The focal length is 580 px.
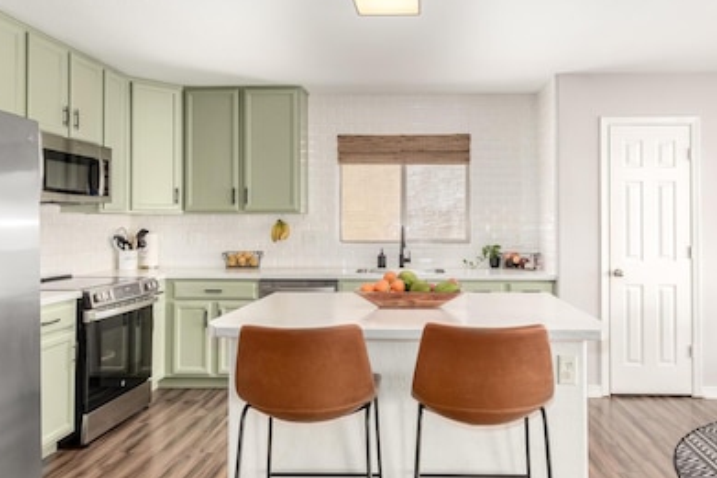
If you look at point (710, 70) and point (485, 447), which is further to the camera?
point (710, 70)

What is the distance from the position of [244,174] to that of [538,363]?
12.0 ft

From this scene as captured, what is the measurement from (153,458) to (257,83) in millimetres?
2987

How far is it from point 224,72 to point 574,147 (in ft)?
9.26

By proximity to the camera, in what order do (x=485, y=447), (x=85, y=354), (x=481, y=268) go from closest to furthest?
1. (x=485, y=447)
2. (x=85, y=354)
3. (x=481, y=268)

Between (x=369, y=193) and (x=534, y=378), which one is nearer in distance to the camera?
(x=534, y=378)

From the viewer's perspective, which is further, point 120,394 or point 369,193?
point 369,193

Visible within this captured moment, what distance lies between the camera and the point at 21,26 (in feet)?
11.4

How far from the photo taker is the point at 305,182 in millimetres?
5380

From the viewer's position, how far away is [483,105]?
5.22 m

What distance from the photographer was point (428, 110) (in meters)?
5.27

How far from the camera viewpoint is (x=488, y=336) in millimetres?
1902

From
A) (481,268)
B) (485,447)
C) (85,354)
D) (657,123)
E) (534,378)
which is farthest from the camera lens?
(481,268)

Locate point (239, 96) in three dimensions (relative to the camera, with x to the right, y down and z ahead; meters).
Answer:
(-1.01, -1.24, 5.07)

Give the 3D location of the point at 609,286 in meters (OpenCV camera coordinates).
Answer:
(1.97, 0.37, 4.40)

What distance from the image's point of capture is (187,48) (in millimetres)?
3980

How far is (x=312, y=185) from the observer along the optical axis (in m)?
5.42

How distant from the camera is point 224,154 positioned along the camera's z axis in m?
5.10

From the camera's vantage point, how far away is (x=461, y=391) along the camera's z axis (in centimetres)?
193

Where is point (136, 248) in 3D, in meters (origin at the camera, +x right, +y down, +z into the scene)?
(-1.92, 0.07, 5.29)

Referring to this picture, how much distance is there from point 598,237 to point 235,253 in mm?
3128

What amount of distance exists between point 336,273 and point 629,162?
8.22 feet

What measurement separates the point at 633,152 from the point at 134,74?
4005 mm
